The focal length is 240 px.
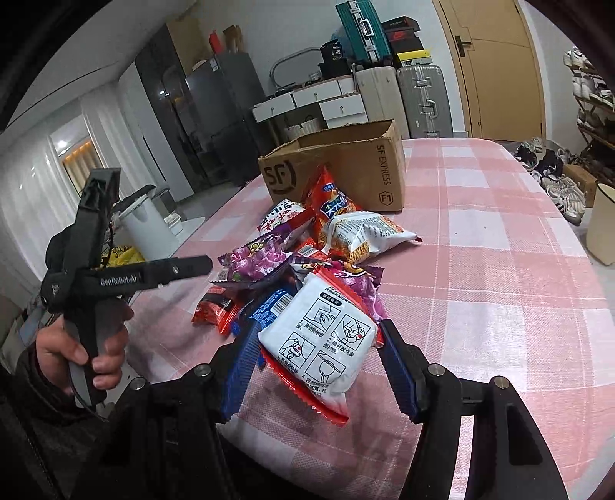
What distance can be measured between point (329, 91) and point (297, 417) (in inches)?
82.06

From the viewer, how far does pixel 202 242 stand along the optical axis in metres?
0.453

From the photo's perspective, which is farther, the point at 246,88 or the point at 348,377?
the point at 246,88

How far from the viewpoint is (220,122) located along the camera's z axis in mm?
1911

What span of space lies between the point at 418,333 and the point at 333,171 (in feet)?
0.730

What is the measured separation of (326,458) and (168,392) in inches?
4.71

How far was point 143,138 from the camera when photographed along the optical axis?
2.262m

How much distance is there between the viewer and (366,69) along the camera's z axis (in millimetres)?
1324

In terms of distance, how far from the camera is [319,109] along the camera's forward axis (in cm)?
185.1

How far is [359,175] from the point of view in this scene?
0.929ft

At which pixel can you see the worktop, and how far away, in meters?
[500,289], 0.172 meters

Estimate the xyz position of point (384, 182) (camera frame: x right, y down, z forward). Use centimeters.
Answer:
(8.4, -10.6, 27.8)

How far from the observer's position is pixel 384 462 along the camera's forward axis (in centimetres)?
10.9

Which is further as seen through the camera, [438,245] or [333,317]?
[438,245]

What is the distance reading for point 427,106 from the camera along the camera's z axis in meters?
1.350

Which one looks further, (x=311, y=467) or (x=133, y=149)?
(x=133, y=149)

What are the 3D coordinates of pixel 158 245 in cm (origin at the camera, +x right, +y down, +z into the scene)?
(-56.6, -7.4, 70.0)

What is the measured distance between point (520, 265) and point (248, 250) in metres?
0.291
